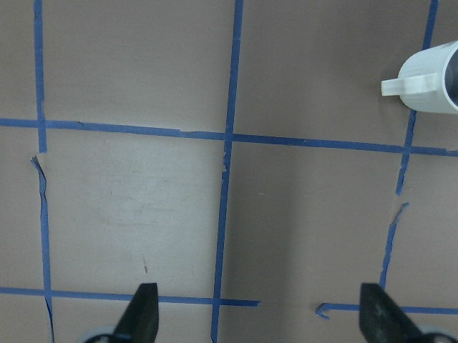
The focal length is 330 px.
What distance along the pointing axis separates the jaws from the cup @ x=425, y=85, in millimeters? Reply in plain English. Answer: Roughly 198 mm ahead of the tips.
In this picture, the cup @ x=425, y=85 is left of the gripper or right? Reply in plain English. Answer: Pretty sure it's right.
